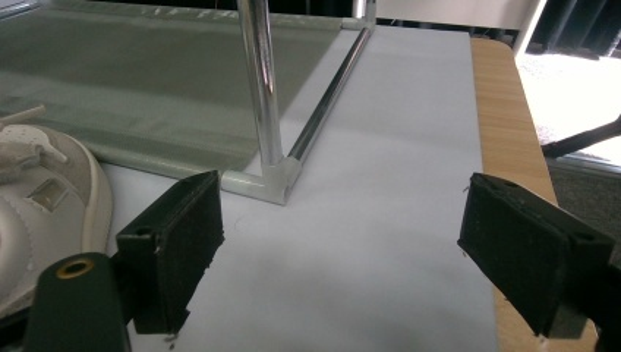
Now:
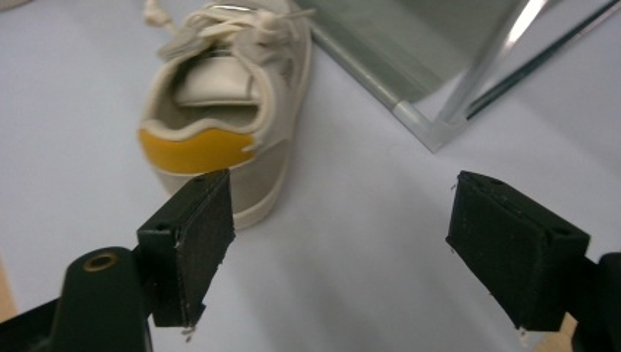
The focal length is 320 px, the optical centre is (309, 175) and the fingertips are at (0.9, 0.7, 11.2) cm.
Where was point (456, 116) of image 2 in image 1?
[276, 153]
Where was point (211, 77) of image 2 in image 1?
out of view
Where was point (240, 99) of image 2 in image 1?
out of view
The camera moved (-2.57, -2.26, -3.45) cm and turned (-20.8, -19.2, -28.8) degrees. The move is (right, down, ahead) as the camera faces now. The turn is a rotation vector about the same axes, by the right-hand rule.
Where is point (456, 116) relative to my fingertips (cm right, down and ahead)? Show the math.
Match in image 1: (276, 153)
Lens distortion: small
With the camera's turn undone = (276, 153) rotated by (20.8, 19.2, 28.8) degrees = (432, 43)
Disparity in y = 43 - 116 = -73 px
Pixels from centre = 43 - 175 = -132 px
Depth = (focal length * move down - pixels from centre * move ahead) / disparity = (320 * (-2.26) - (-132) * (-3.45)) / (-73) = (-723.2 - 455.4) / (-73) = -1178.6 / (-73) = 16.1 cm
Right of the camera = (x - centre x) * depth / focal length = (456 - 309) * 16.1 / 320 = 7.4 cm
Down from the camera = (y - centre y) * depth / focal length = (116 - 175) * 16.1 / 320 = -3.0 cm
Offset = (right, down, depth) - fingertips = (7.4, -3.0, 16.1) - (0.9, 0.7, 11.2) = (6.5, -3.7, 4.9) cm
If I closed now, would that point be between the fingertips? no
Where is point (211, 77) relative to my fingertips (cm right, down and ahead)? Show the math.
Match in image 1: out of view, so can't triangulate
Estimated depth ~ 14.9 cm
Right of the camera = (x - centre x) * depth / focal length = (211 - 309) * 14.9 / 320 = -4.6 cm
Down from the camera = (y - centre y) * depth / focal length = (77 - 175) * 14.9 / 320 = -4.6 cm
Offset = (right, down, depth) - fingertips = (-4.6, -4.6, 14.9) - (0.9, 0.7, 11.2) = (-5.5, -5.3, 3.7) cm
If I closed now, would that point be between the fingertips? no
